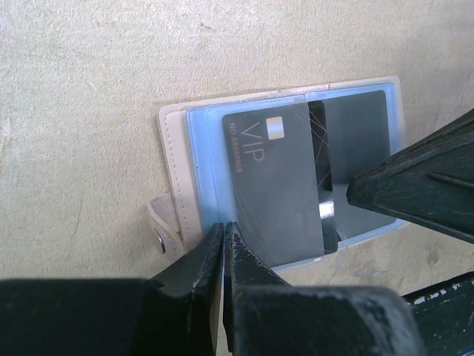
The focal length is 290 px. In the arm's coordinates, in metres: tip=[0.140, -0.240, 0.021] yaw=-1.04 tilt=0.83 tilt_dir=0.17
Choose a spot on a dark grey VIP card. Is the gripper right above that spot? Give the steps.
Dark grey VIP card: pixel (269, 141)
Spot straight below the gripper: (219, 225)
Error right in the picture ≈ 0.027 m
Error up in the picture ≈ 0.046 m
Picture right, in the arm's axes = (cos(yaw), sin(yaw)) = (cos(-1.04), sin(-1.04)) = (0.506, -0.862)
Picture up, in the arm's axes = (-sin(yaw), cos(yaw)) = (0.862, 0.506)
Move = error right × picture right + error up × picture up = 0.027 × (0.506, -0.862) + 0.046 × (0.862, 0.506) = (0.053, 0.000) m
Target = tip + move = (0.140, -0.240) + (0.053, 0.000) = (0.193, -0.240) m
Distance to move = √(0.053² + 0.000²) = 0.053 m
Lined up (within 0.02 m)? 0.053 ≥ 0.02, so no
